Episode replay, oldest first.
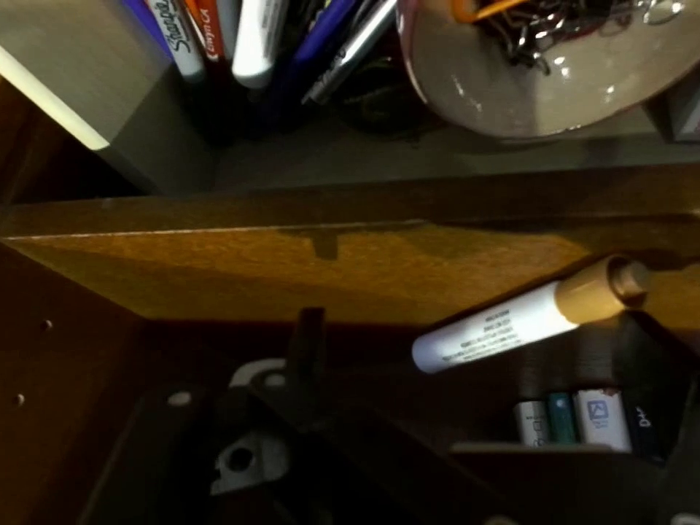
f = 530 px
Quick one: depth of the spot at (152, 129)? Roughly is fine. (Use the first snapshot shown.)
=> 25 cm.
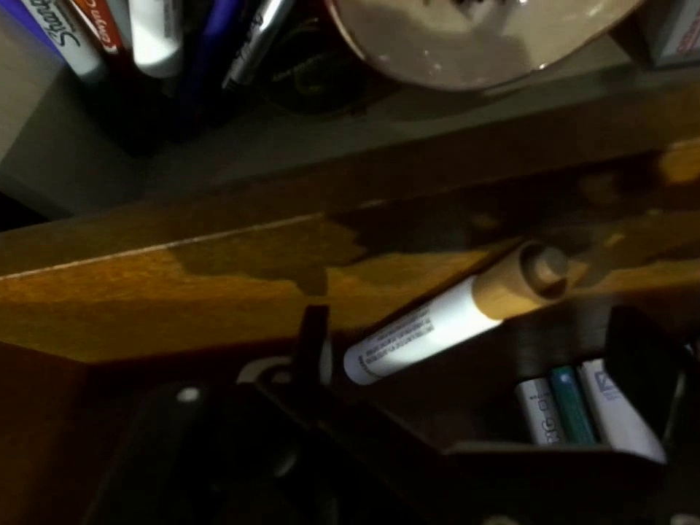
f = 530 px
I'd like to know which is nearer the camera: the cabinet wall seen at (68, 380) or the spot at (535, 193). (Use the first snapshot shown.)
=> The spot at (535, 193).
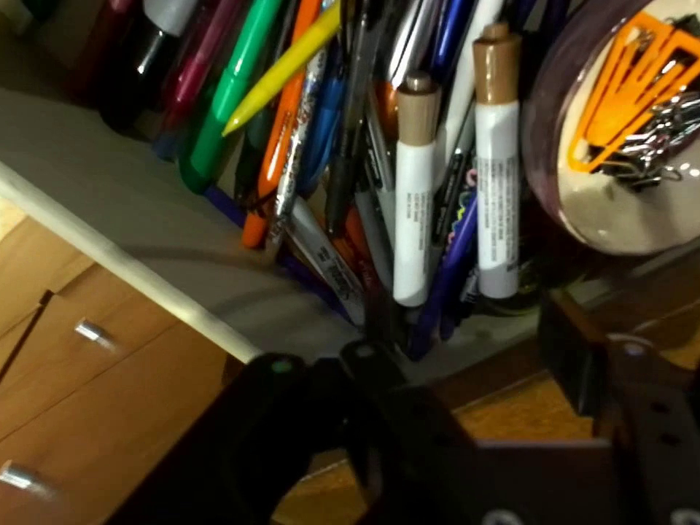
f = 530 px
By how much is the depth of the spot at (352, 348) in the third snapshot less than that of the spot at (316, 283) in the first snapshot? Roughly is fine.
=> 8 cm.
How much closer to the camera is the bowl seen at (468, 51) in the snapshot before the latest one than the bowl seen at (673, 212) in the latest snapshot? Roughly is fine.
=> 4 cm.
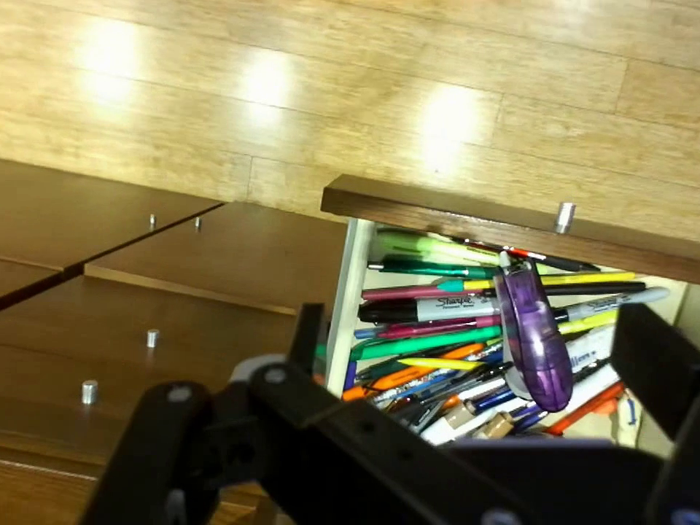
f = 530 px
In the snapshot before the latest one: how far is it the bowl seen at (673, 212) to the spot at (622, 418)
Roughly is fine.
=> 16 cm.
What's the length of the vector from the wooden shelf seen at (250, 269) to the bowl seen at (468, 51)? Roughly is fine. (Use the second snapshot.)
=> 10 cm.
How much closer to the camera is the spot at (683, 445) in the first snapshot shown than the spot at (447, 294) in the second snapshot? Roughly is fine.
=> 8 cm.
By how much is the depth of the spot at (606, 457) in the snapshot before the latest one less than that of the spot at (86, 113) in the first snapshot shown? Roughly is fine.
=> 12 cm.
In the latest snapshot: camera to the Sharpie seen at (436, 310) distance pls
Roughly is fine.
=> 46 cm.
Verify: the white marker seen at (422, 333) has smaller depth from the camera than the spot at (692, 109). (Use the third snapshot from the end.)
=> No.
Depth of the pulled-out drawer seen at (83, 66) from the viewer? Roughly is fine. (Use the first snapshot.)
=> 21 cm.
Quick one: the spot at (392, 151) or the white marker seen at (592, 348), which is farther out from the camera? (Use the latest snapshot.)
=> The spot at (392, 151).
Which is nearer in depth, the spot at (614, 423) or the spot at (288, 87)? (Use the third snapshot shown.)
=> The spot at (614, 423).
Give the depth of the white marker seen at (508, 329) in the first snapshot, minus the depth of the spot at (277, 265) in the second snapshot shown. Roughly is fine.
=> 3 cm.
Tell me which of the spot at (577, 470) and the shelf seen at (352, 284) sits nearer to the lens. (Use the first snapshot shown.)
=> The spot at (577, 470).
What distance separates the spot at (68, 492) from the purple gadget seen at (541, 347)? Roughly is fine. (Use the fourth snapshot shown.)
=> 37 cm.
